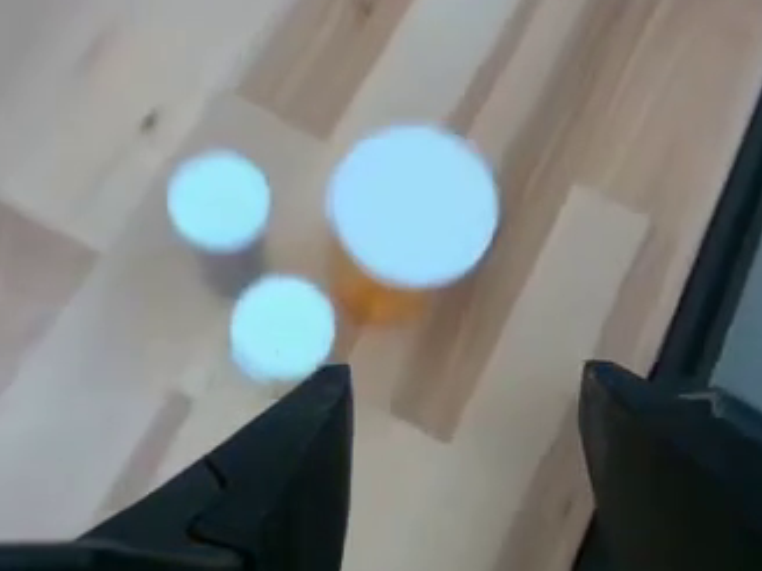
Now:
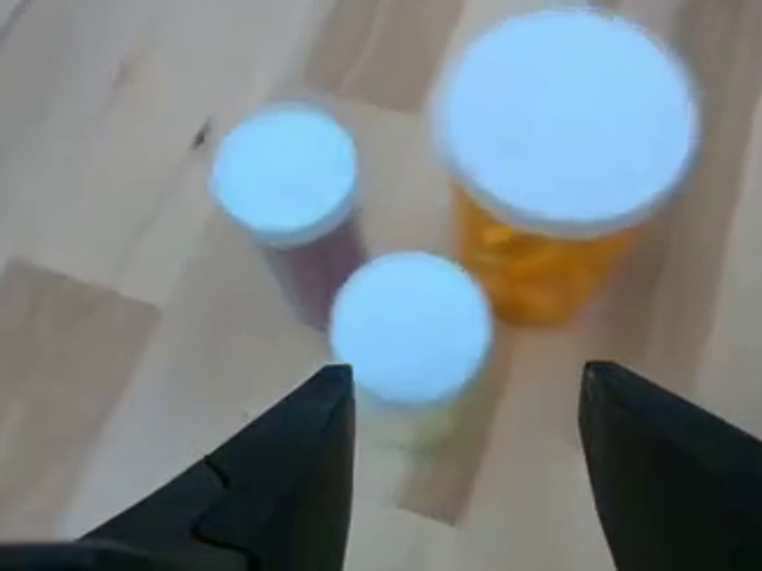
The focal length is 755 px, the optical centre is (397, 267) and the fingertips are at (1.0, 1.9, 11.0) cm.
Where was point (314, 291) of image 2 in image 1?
[224, 282]
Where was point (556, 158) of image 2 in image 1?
[399, 239]
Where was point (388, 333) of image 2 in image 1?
[270, 335]
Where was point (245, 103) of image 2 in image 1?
[190, 101]
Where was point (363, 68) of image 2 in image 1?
[291, 93]
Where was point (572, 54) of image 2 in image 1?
[426, 169]
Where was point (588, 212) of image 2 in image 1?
[411, 279]
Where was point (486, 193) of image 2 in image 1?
[349, 254]
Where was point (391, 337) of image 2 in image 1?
[272, 338]
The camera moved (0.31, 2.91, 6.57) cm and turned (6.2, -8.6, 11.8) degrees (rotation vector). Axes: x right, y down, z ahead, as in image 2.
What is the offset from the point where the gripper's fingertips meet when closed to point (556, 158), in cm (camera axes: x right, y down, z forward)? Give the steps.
Match in image 1: (399, 239)
Lens distortion: small
Without the rotation = (399, 239) rotated by (-6.2, 8.6, -11.8) degrees = (515, 309)
Parallax in y = 309 - 158 = 151 px
Pixels from centre = 309 - 267 = 42 px
Depth = (focal length * move down - pixels from centre * move ahead) / parallax = (755 * 2.91 - 42 * 6.57) / 151 = (2197.05 - 275.94) / 151 = 1921.11 / 151 = 12.7 cm
Right of the camera = (x - centre x) * depth / focal length = (556 - 397) * 12.7 / 755 = 2.7 cm
Down from the camera = (y - centre y) * depth / focal length = (158 - 267) * 12.7 / 755 = -1.8 cm
From the fingertips = (right, down, depth) - fingertips = (2.7, -1.8, 12.7) - (1.0, 1.9, 11.0) = (1.7, -3.7, 1.7) cm
Between the fingers? no
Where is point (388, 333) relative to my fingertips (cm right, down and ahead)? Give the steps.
Match in image 1: (270, 335)
Lens distortion: small
Without the rotation = (270, 335) rotated by (-6.2, 8.6, -11.8) degrees = (408, 430)
Parallax in y = 430 - 333 = 97 px
Pixels from centre = 430 - 267 = 163 px
Depth = (focal length * move down - pixels from centre * move ahead) / parallax = (755 * 2.91 - 163 * 6.57) / 97 = (2197.05 - 1070.91) / 97 = 1126.14 / 97 = 11.6 cm
Right of the camera = (x - centre x) * depth / focal length = (388 - 397) * 11.6 / 755 = -0.1 cm
Down from the camera = (y - centre y) * depth / focal length = (333 - 267) * 11.6 / 755 = 1.0 cm
From the fingertips = (right, down, depth) - fingertips = (-0.1, 1.0, 11.6) - (1.0, 1.9, 11.0) = (-1.1, -0.9, 0.6) cm
Between the fingers? maybe
